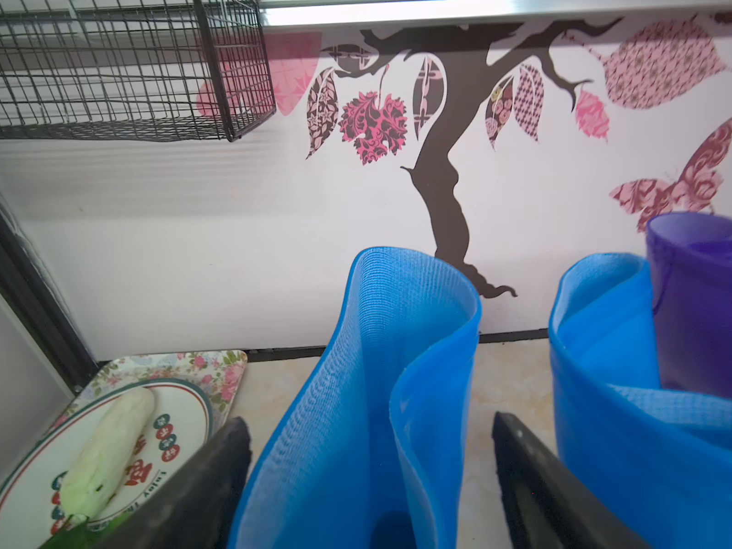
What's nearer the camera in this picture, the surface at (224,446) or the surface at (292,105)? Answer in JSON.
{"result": "surface at (224,446)"}
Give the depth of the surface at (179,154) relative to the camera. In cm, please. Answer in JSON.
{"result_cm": 39.1}
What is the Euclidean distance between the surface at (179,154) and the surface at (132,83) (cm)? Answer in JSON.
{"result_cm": 8.4}
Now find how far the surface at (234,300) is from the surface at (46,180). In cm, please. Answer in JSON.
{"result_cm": 27.7}
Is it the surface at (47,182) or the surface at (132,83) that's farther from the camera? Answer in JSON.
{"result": "surface at (47,182)"}
